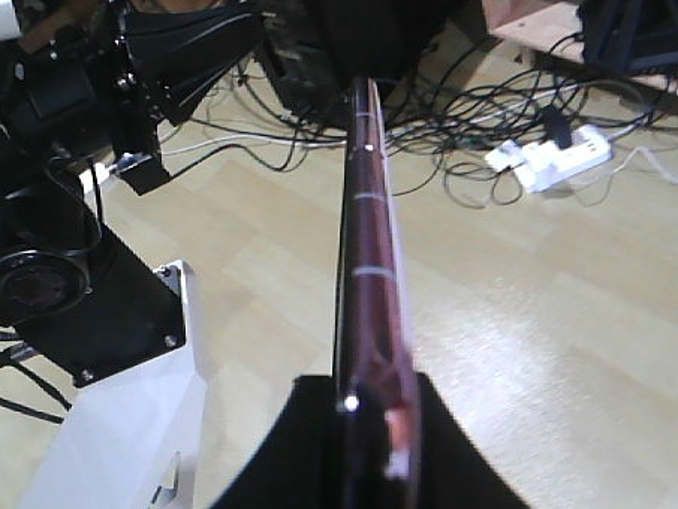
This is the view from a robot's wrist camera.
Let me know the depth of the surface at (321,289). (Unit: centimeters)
154.2cm
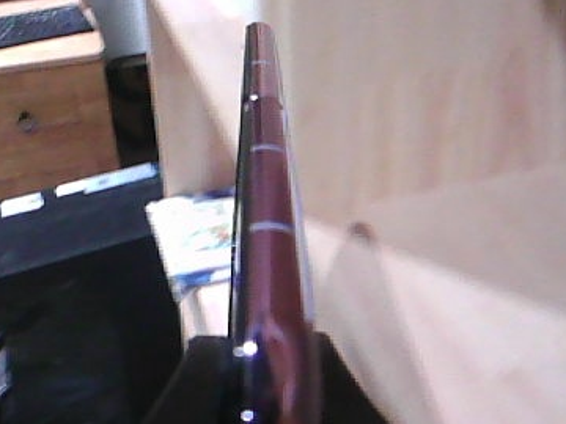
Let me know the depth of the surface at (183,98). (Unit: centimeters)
101.3cm
